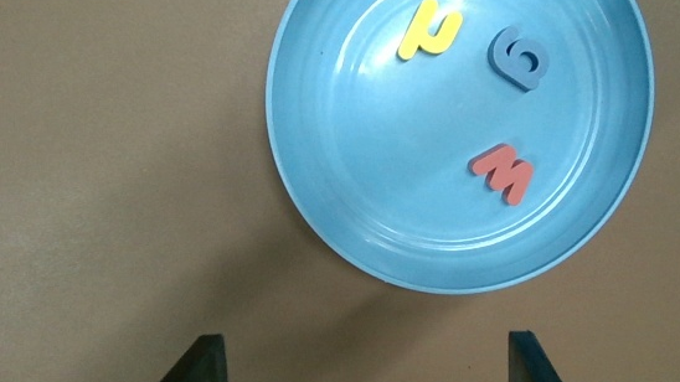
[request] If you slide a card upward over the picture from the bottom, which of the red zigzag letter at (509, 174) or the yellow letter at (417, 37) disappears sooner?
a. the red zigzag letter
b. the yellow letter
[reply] a
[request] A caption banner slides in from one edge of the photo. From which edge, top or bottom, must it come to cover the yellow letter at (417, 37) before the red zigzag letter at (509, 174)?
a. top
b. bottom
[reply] a
